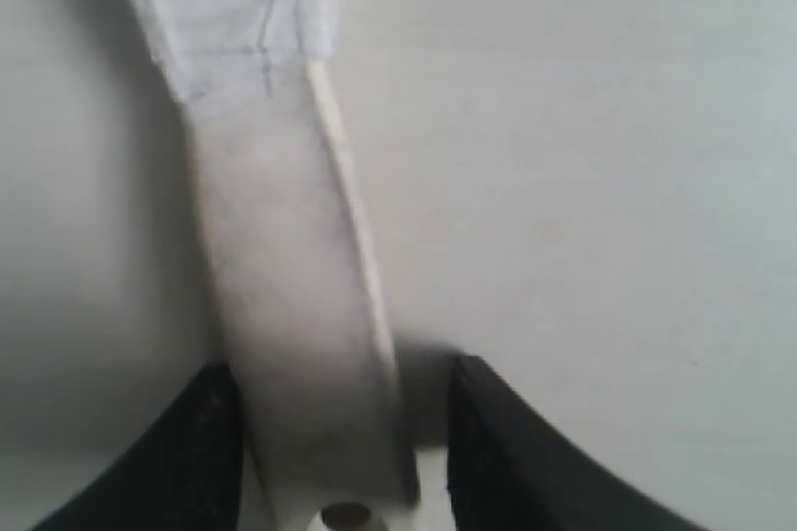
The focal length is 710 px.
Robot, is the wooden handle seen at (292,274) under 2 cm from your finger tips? no
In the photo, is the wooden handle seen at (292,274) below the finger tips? no
